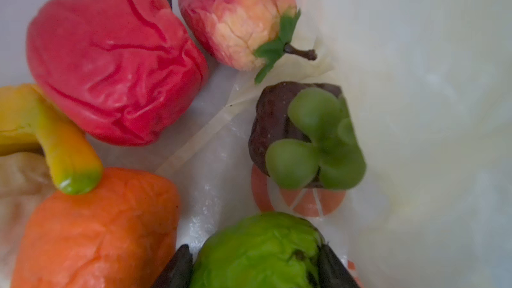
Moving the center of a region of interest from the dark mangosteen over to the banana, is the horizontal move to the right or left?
left

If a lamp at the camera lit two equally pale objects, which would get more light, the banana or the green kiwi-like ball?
the green kiwi-like ball

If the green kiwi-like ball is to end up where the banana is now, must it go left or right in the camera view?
left

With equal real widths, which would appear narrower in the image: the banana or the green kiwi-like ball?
the banana

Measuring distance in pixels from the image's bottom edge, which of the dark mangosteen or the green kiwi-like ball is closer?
the green kiwi-like ball

